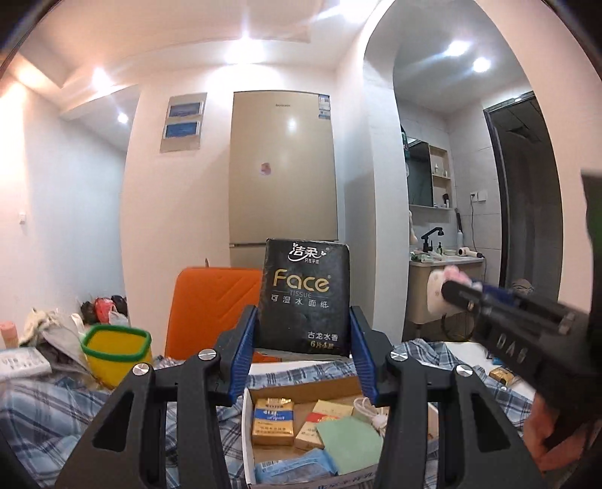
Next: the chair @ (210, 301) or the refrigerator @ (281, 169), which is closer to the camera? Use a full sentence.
Between the chair @ (210, 301) and the refrigerator @ (281, 169), the lens is nearest to the chair.
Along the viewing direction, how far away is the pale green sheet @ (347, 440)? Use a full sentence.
The pale green sheet @ (347, 440) has a depth from the camera of 0.201m.
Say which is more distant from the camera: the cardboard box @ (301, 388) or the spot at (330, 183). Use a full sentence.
When the cardboard box @ (301, 388) and the spot at (330, 183) are compared by camera distance, the farther is the spot at (330, 183).
